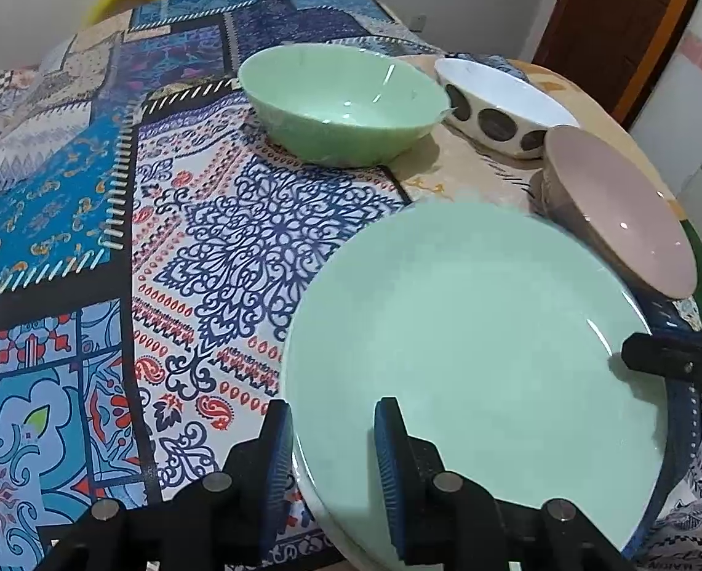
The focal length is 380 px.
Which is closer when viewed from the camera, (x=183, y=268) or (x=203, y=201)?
(x=183, y=268)

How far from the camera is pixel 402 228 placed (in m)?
0.17

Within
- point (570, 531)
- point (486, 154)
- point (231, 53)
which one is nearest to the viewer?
point (570, 531)

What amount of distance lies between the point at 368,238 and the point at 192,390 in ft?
0.34

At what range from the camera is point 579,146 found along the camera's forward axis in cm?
25.0

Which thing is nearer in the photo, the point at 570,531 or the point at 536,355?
the point at 570,531

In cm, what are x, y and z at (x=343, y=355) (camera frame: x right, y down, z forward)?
(-0.3, 2.6, 14.3)

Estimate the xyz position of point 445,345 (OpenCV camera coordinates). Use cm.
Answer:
(4.1, 2.5, 15.7)

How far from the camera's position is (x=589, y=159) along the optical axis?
256 millimetres

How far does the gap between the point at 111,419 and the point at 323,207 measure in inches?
6.13

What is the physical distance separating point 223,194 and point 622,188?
0.32 m

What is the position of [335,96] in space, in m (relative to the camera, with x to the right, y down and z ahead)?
(-0.012, -0.157, 0.285)

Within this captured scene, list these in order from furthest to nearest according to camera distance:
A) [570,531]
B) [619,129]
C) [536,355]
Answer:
[619,129], [536,355], [570,531]

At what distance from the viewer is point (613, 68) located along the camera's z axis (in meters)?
1.34

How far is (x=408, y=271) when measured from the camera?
0.17 meters

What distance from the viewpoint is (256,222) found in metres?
0.20

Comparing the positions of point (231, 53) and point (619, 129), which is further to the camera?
point (231, 53)

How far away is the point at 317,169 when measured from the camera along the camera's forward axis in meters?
0.23

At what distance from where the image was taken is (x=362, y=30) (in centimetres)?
48.4

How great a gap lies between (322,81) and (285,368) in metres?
0.25

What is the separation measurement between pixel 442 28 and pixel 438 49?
1461 millimetres

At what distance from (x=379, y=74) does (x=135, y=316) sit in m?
0.26

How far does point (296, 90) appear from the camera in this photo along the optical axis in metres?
0.27
